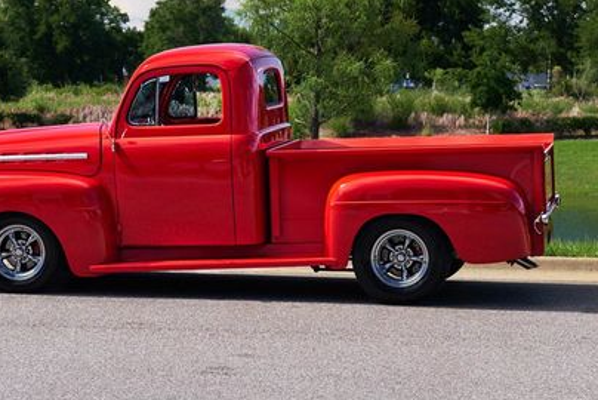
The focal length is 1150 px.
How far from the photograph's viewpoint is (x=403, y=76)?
171 feet

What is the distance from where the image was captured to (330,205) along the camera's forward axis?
9.11 meters

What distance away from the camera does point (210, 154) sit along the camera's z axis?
9.40 metres

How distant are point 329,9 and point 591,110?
16717 mm

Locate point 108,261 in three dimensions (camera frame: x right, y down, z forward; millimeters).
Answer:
(-1601, 518, 9607)

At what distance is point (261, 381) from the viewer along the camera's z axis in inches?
267

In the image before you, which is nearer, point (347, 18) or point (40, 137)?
point (40, 137)

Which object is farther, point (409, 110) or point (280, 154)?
point (409, 110)

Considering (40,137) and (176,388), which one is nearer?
(176,388)

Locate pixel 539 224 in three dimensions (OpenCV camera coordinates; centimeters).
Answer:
(188, 19, 910)

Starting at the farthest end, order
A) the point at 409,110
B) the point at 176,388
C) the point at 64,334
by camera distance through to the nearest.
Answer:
the point at 409,110, the point at 64,334, the point at 176,388

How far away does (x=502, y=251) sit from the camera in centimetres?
896

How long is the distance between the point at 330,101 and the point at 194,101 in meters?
25.3

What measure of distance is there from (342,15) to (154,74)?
2542 cm

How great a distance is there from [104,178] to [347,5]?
2616 centimetres

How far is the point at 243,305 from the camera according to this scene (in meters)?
9.29

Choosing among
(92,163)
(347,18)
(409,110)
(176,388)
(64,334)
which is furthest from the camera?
(409,110)

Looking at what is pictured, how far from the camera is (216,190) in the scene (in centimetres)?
940

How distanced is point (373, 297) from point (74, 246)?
99.8 inches

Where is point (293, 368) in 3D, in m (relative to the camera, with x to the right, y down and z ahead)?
(-0.03, 1.04, 7.11)

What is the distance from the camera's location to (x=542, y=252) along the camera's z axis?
9293mm

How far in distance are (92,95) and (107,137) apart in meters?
42.6

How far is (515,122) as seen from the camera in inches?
1712
